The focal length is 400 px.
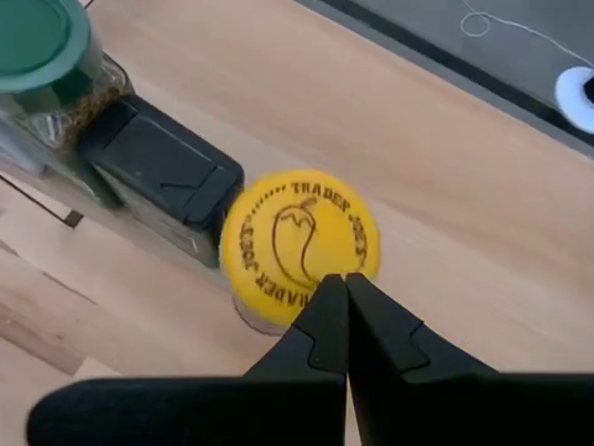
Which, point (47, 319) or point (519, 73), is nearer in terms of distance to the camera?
point (47, 319)

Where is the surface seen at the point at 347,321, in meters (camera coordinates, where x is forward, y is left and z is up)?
(0.076, -0.010, -0.019)

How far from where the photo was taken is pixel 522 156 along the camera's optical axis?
26.9 centimetres

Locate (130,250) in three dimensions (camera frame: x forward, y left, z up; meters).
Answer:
(0.364, 0.149, -0.025)

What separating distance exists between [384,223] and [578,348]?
0.14 metres

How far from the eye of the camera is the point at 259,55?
266 millimetres

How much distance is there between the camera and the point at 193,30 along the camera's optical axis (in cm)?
26.6

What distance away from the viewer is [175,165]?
150 mm

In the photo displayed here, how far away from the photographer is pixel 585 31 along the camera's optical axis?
163.2 centimetres

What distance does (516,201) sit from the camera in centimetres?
25.8

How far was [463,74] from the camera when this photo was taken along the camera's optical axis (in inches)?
58.77

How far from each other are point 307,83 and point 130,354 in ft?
0.85

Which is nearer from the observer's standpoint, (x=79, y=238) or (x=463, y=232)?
(x=463, y=232)

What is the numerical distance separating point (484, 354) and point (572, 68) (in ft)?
5.82

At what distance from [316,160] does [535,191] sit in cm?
14.8

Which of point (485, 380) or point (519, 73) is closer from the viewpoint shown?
point (485, 380)

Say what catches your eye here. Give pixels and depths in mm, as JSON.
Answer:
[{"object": "yellow-capped jar", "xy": [300, 243], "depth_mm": 118}]

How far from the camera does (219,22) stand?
27.0 centimetres
